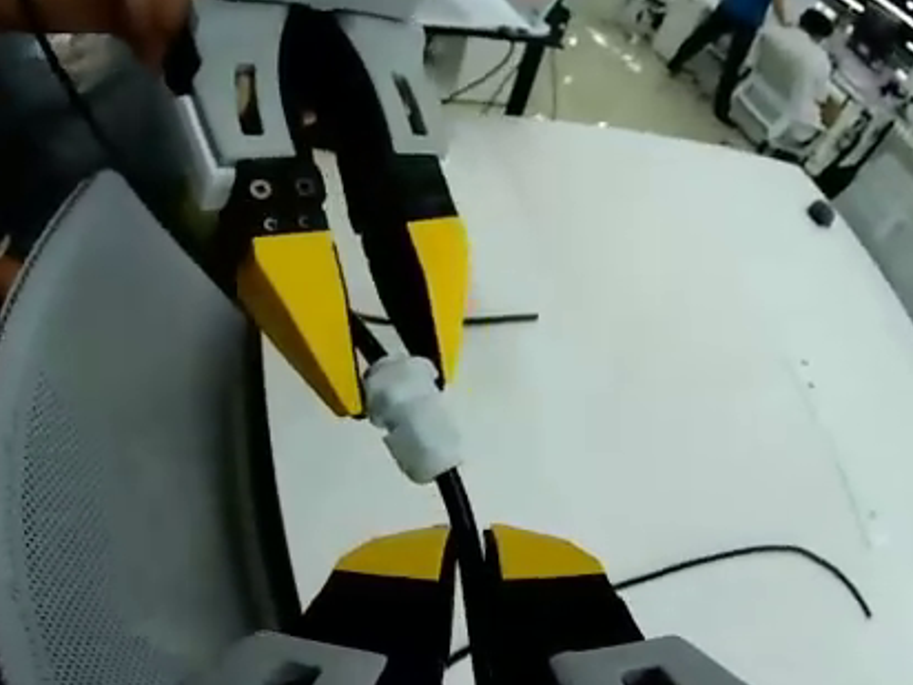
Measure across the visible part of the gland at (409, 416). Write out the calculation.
Physical size ~ 3.4 cm
Opposite edges: (388, 358), (434, 480)
Size in pixels = sqrt((434 - 388)**2 + (480 - 358)**2) = 130 px
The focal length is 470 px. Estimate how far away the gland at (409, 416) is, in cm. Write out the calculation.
Distance from the camera = focal length * physical size / size in pixels = 470 * 3.4 / 130 = 12.3 cm
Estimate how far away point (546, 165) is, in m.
0.602
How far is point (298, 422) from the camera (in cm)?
32.6
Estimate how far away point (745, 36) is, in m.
2.371
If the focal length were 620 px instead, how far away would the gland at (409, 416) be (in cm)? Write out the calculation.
Distance from the camera = focal length * physical size / size in pixels = 620 * 3.4 / 130 = 16.2 cm
